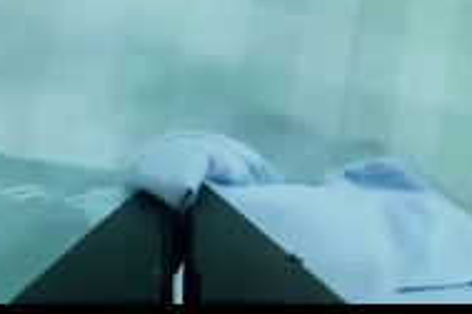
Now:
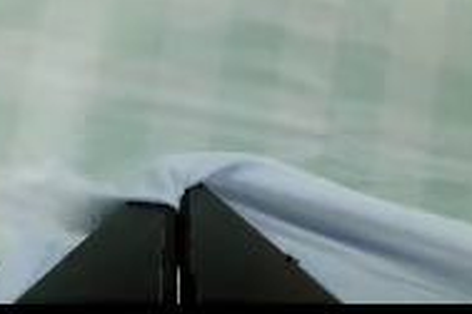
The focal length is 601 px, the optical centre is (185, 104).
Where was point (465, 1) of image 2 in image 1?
out of view
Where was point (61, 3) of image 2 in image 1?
out of view
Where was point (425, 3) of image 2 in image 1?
out of view
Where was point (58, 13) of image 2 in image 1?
out of view
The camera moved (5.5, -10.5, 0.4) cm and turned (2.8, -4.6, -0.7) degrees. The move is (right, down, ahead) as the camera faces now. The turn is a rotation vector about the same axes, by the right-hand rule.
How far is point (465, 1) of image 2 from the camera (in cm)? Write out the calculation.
In image 1: out of view, so can't triangulate
Depth by eye ≈ 43.5 cm
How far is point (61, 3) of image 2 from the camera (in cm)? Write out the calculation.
In image 1: out of view, so can't triangulate
Depth by eye ≈ 37.3 cm
